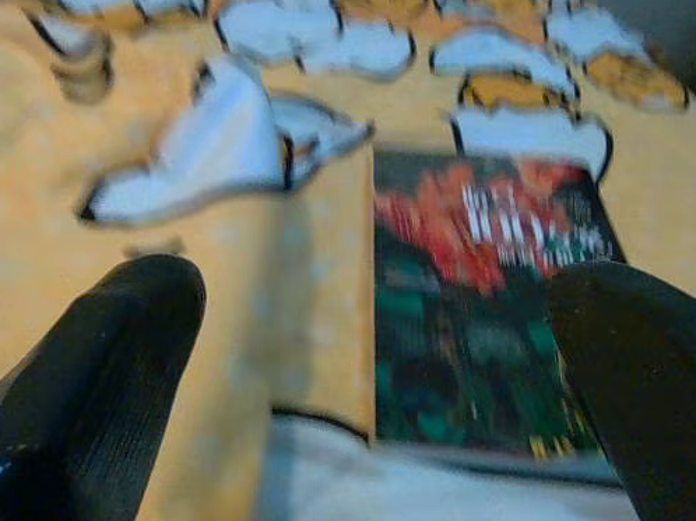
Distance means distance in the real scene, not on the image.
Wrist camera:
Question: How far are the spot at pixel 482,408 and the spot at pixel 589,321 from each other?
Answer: 0.168m

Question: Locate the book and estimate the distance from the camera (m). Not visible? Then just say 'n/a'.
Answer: 482,301, 0.291m

